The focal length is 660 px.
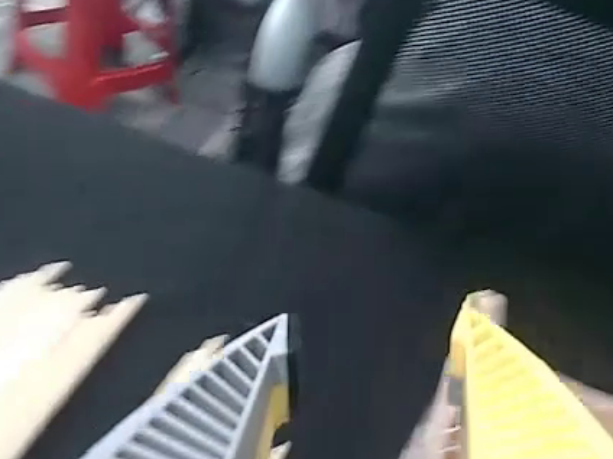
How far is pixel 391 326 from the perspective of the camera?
415mm

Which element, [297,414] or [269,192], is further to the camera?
[269,192]

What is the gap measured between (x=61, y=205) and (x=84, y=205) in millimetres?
14

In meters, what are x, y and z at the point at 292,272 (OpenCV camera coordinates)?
(-0.009, 0.028, 0.429)

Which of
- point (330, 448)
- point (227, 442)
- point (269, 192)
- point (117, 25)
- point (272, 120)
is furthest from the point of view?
point (117, 25)

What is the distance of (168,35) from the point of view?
1.575 m

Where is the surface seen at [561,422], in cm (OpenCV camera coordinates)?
(3.7, 2.8, 9.4)

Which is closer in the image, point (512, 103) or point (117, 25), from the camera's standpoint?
point (512, 103)

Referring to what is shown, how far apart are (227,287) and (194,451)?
0.319m

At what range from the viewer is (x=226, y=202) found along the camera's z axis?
459 mm

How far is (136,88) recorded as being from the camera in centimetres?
156.2

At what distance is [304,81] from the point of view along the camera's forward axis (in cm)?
77.8

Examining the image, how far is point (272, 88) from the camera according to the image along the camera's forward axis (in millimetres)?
773

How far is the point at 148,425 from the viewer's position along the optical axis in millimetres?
94

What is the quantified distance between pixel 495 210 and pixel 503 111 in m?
0.134

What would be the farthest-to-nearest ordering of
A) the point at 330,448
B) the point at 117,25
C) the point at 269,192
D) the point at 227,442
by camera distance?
1. the point at 117,25
2. the point at 269,192
3. the point at 330,448
4. the point at 227,442

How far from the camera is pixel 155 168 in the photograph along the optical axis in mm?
468

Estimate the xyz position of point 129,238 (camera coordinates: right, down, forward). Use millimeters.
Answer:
(-111, 6, 418)

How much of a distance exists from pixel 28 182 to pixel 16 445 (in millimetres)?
181

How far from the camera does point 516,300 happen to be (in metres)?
0.458

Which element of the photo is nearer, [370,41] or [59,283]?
[59,283]

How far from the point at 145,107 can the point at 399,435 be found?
1310 mm

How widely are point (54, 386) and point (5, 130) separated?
0.206 meters
